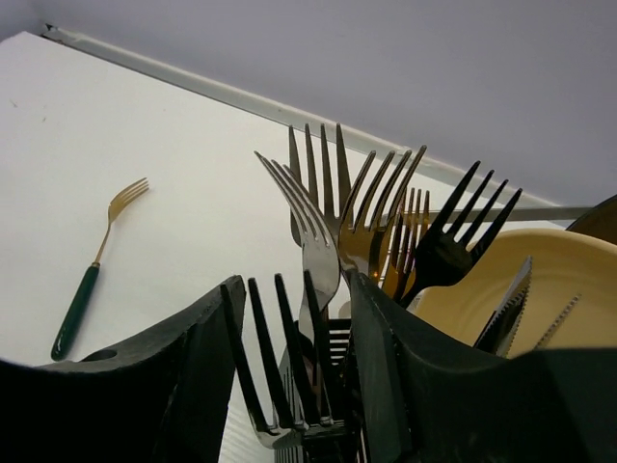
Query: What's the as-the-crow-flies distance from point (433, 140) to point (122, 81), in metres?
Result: It's about 0.422 metres.
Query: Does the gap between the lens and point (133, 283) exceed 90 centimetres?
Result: No
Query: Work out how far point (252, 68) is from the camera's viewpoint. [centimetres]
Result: About 51.0 centimetres.
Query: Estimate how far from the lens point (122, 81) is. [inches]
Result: About 20.4 inches.
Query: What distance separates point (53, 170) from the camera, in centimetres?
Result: Depth: 41.9 centimetres.
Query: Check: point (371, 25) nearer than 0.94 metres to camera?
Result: Yes
